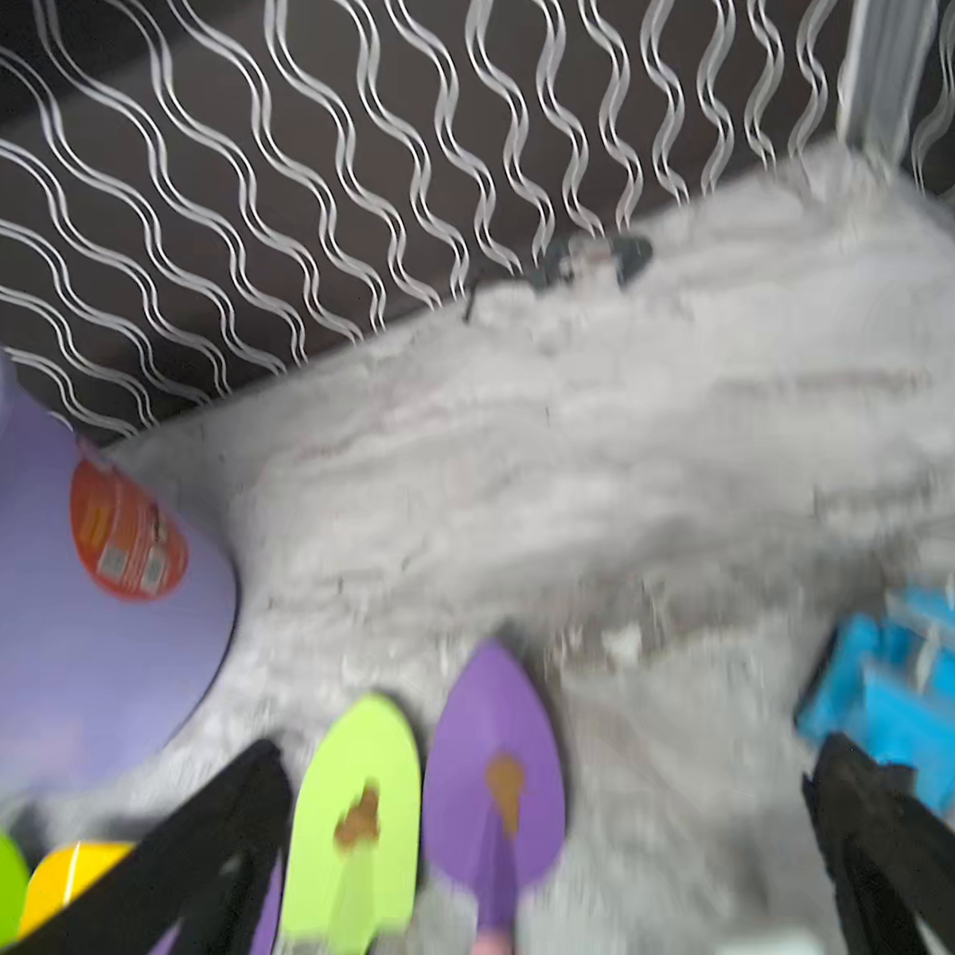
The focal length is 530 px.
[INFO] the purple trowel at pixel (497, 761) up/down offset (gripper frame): 14.8 centimeters down
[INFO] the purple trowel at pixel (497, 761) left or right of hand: left
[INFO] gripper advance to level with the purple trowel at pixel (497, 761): 11.0 centimeters
